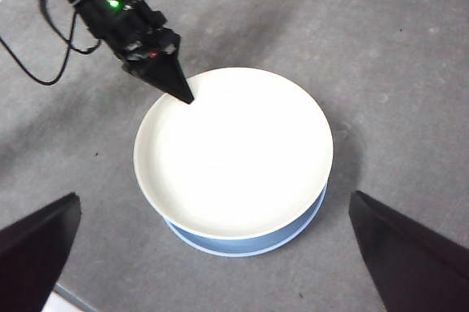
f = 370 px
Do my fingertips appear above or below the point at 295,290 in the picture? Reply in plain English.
The fingertips appear above the point at 295,290 in the picture.
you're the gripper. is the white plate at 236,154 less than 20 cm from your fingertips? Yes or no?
No.
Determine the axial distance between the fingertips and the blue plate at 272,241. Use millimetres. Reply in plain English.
The blue plate at 272,241 lies ahead of the gripper tips, along the gripper axis, by 183 mm.
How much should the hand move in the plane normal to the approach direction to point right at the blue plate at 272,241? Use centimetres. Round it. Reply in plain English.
The sideways and vertical offset from the gripper's axis to the blue plate at 272,241 is 6 cm right and 17 cm down.
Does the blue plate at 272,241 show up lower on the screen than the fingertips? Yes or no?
Yes.
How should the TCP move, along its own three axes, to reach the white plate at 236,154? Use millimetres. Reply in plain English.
The hand-frame displacement from the fingertips to the white plate at 236,154 is 24 mm right, 109 mm down and 247 mm forward.
